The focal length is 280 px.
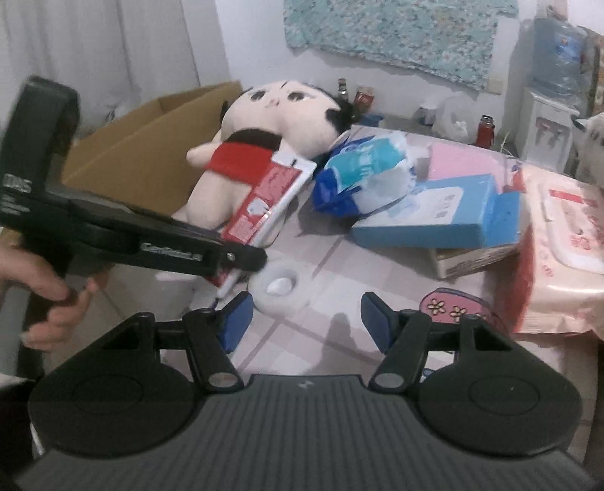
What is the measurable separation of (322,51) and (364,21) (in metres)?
0.35

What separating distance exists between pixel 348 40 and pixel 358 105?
402 millimetres

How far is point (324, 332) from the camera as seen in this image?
198mm

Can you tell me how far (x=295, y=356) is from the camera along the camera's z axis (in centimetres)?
18.6

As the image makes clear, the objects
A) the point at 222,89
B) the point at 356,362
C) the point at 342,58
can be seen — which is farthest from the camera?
the point at 342,58

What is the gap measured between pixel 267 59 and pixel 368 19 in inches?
24.47

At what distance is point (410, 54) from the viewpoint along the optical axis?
1.22 m

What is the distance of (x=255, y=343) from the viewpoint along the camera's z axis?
0.646 feet

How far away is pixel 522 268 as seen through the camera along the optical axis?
0.17 metres

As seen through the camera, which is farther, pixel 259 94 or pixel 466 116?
pixel 466 116

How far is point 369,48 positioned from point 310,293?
5.185 ft

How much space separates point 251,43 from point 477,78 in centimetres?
122.4

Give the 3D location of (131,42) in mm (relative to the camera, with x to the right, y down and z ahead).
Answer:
(-864, -990, 1001)

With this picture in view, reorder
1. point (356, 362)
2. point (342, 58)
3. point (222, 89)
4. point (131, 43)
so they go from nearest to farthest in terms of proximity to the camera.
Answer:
point (356, 362) < point (222, 89) < point (131, 43) < point (342, 58)

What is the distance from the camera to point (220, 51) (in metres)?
1.18

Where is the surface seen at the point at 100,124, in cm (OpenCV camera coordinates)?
(-109.4, -61.4, 117.3)

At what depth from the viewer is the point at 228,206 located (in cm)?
27.0

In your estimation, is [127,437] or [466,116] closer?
[127,437]

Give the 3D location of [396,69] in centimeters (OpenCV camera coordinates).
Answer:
(53.2, -94.0, 133.1)

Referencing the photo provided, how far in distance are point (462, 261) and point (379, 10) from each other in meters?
1.57

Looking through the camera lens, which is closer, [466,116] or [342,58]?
[466,116]

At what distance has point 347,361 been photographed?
0.18 metres

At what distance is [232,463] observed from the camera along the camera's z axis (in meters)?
0.03
